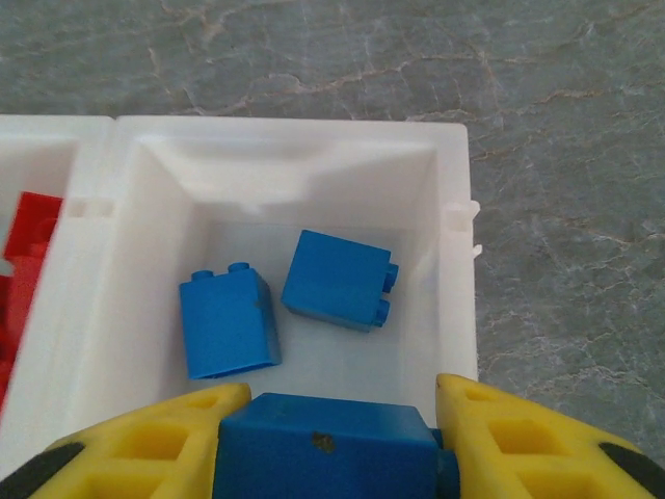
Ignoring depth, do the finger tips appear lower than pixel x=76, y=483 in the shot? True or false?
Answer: False.
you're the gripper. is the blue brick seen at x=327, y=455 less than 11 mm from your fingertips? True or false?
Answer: False.
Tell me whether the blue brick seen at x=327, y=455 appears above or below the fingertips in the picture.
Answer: Below.
